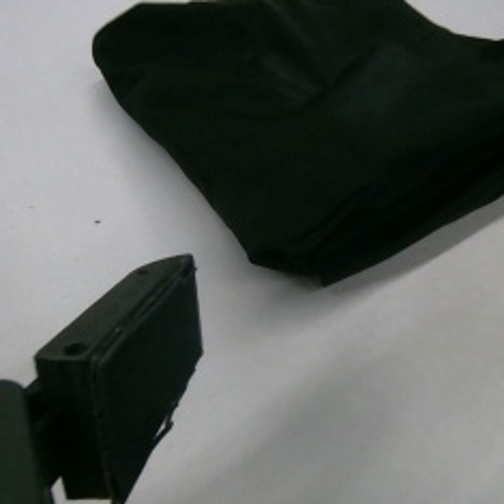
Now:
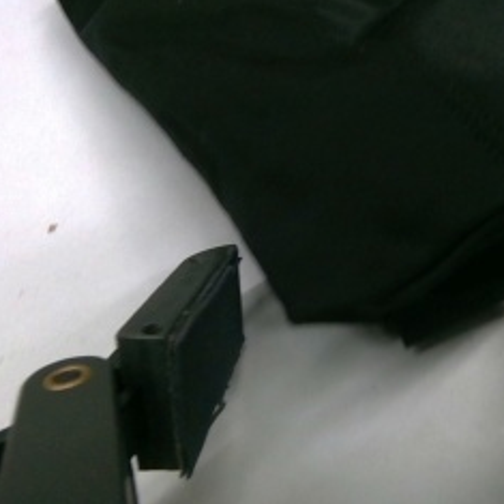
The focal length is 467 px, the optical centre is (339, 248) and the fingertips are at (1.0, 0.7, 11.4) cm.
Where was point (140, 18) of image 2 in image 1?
[165, 90]
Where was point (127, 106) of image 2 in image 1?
[151, 147]
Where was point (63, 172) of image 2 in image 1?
[105, 188]
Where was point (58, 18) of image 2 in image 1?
[104, 91]
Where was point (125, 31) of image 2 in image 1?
[153, 98]
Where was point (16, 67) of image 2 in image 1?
[72, 123]
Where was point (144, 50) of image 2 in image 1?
[167, 110]
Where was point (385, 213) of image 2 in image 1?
[302, 194]
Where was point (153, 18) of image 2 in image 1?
[173, 90]
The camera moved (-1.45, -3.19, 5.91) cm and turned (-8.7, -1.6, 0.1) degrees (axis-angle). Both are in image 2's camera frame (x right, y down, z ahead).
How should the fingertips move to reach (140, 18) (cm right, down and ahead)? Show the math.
Same point in image 1: (165, 90)
Lens distortion: small
Without the rotation = (165, 90) rotated by (8.7, 1.6, -0.1) degrees = (168, 9)
Parallax in x = 168 - 140 = 28 px
Pixels from centre = 168 - 339 = -171 px
Depth = (focal length * move right - pixels from centre * move ahead) / parallax = (467 * (-1.45) - (-171) * 5.91) / 28 = (-677.15 - (-1010.61)) / 28 = 333.46 / 28 = 11.9 cm
Right of the camera = (x - centre x) * depth / focal length = (140 - 339) * 11.9 / 467 = -5.1 cm
Down from the camera = (y - centre y) * depth / focal length = (18 - 248) * 11.9 / 467 = -5.9 cm
From the fingertips = (right, down, depth) - fingertips = (-5.1, -5.9, 11.9) - (1.0, 0.7, 11.4) = (-6.1, -6.6, 0.5) cm
Between the fingers? no
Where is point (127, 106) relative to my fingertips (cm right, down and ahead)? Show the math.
Same point in image 1: (151, 147)
Lens distortion: small
Without the rotation = (151, 147) rotated by (8.7, 1.6, -0.1) degrees = (158, 72)
Parallax in y = 72 - 106 = -34 px
Pixels from centre = 72 - 248 = -176 px
Depth = (focal length * move down - pixels from centre * move ahead) / parallax = (467 * (-3.19) - (-176) * 5.91) / (-34) = (-1489.73 - (-1040.16)) / (-34) = -449.57 / (-34) = 13.2 cm
Right of the camera = (x - centre x) * depth / focal length = (127 - 339) * 13.2 / 467 = -6.0 cm
Down from the camera = (y - centre y) * depth / focal length = (106 - 248) * 13.2 / 467 = -4.0 cm
From the fingertips = (right, down, depth) - fingertips = (-6.0, -4.0, 13.2) - (1.0, 0.7, 11.4) = (-7.0, -4.7, 1.8) cm
Between the fingers? no
